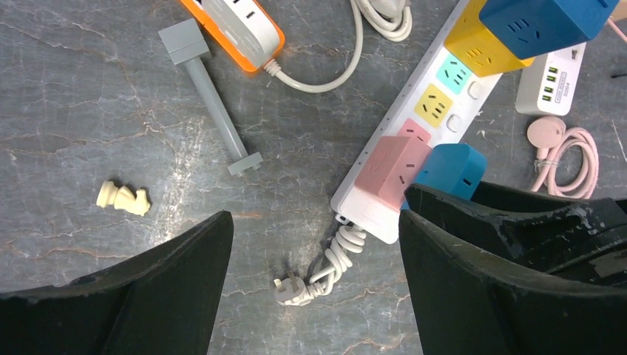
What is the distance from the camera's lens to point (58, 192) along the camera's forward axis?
0.289m

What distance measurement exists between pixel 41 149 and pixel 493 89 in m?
0.469

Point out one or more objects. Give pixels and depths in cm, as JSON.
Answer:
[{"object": "white plug", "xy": [296, 290], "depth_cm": 33.1}, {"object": "grey T-bar", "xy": [214, 111], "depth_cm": 28.6}]

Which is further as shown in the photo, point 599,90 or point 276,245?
point 599,90

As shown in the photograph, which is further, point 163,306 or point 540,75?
point 540,75

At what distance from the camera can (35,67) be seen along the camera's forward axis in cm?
27.2

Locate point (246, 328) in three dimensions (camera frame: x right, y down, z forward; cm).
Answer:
(-7.9, 16.4, 34.8)

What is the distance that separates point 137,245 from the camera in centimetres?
31.1

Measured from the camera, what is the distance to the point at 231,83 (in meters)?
0.309

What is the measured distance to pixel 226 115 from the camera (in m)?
0.289

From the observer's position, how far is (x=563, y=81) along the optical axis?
1.179 feet

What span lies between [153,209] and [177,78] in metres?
0.128

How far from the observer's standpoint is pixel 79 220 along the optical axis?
296 mm

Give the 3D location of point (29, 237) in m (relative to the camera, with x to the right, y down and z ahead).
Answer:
(-0.263, 0.053, 0.288)

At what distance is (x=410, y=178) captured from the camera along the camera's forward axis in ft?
0.869

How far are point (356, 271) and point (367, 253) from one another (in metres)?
0.025

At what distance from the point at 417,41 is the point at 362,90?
0.271 ft

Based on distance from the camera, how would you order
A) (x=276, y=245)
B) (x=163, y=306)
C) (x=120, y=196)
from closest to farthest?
(x=163, y=306) < (x=120, y=196) < (x=276, y=245)
